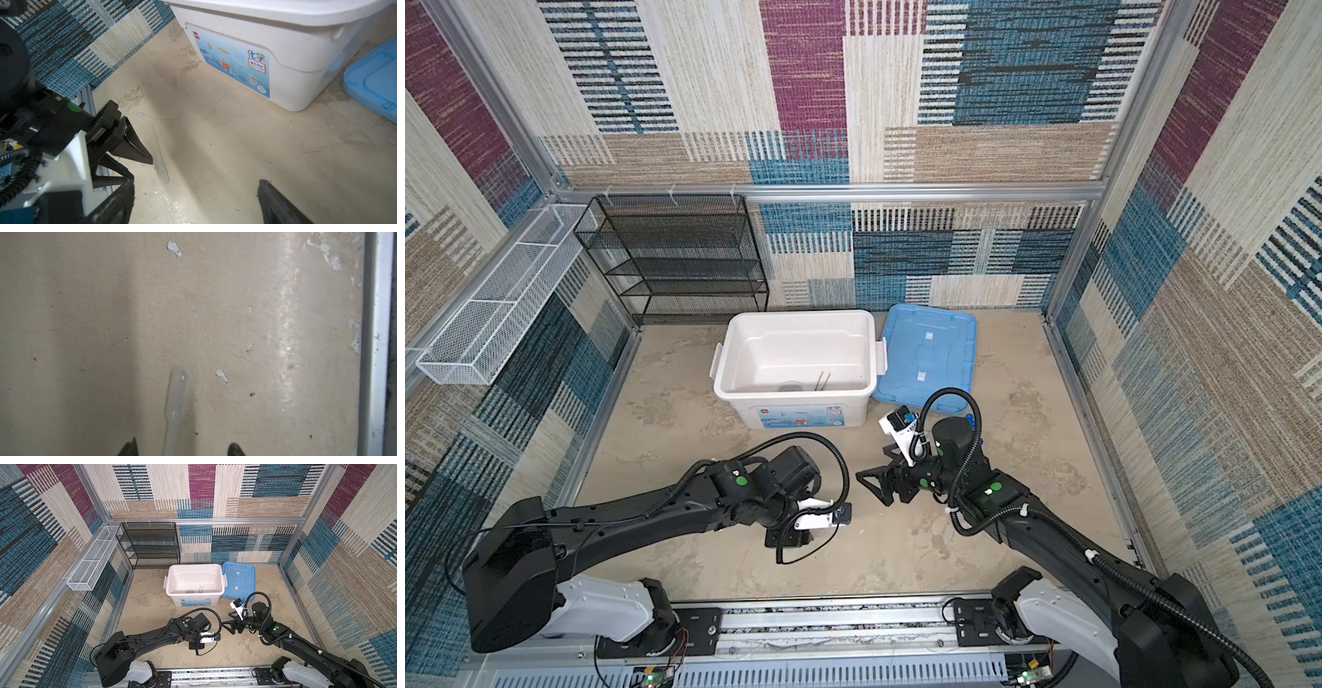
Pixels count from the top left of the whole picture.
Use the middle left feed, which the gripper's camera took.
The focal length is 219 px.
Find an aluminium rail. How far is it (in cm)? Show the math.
Pixel: (386, 345)
Edge pixels: (361, 336), (389, 338)
Size in pixels = √((389 - 361)² + (338 - 336)²) = 28 px
Physical size ≈ 1.6 cm
Distance = focal length · physical size / size in pixels = 219 · 1.6 / 28 = 12.5 cm
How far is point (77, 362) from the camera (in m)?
0.151
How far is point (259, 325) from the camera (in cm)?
13.5
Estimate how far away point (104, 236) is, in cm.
13.9
